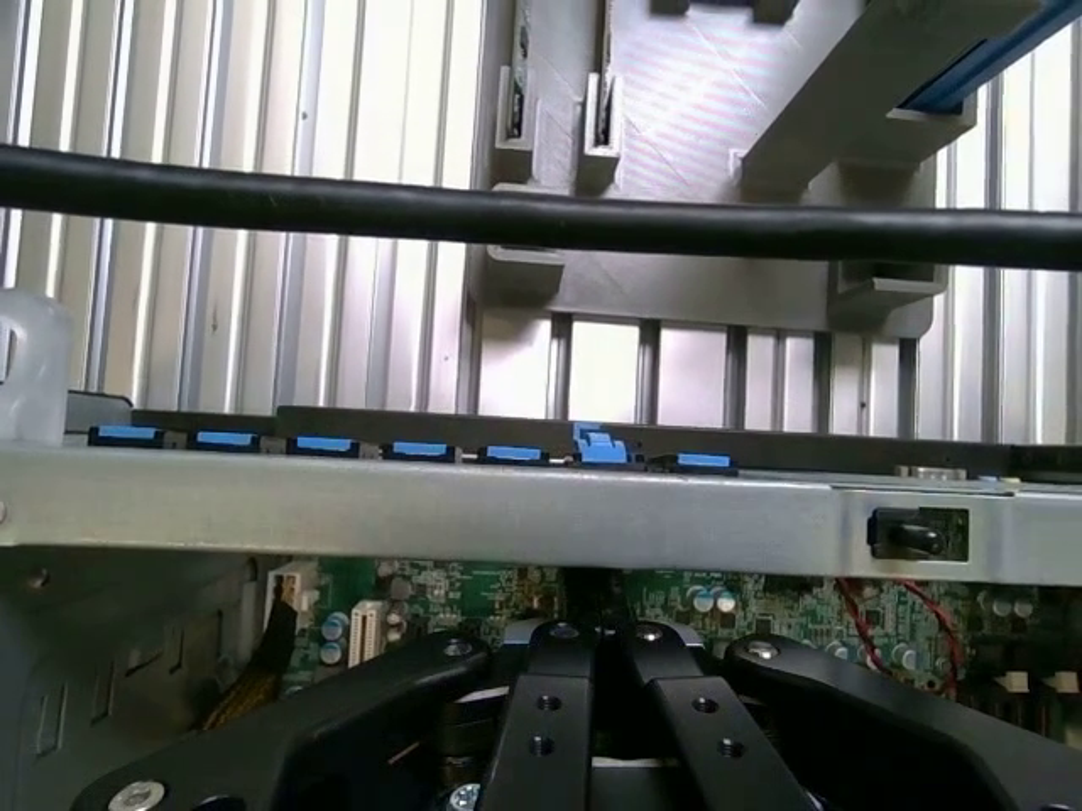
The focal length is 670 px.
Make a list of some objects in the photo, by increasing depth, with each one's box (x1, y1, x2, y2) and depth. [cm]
- blue plastic clip: [96, 426, 159, 443]; 13.3 cm
- blue plastic clip: [391, 441, 448, 458]; 13.6 cm
- blue plastic clip: [196, 431, 257, 448]; 13.6 cm
- blue plastic clip: [484, 446, 543, 461]; 13.7 cm
- blue plastic clip: [296, 436, 353, 454]; 13.8 cm
- white plastic part: [0, 289, 73, 446]; 14.3 cm
- blue plastic clip: [573, 424, 629, 465]; 15.1 cm
- white plastic part: [264, 559, 318, 630]; 24.3 cm
- white plastic part: [348, 600, 387, 667]; 25.4 cm
- white plastic part: [996, 671, 1030, 694]; 25.6 cm
- green circuit board: [284, 558, 1045, 691]; 26.7 cm
- white plastic part: [484, 182, 566, 306]; 26.8 cm
- red wire: [898, 580, 962, 694]; 27.1 cm
- white plastic part: [492, 66, 539, 182]; 27.2 cm
- white plastic part: [577, 73, 624, 193]; 27.6 cm

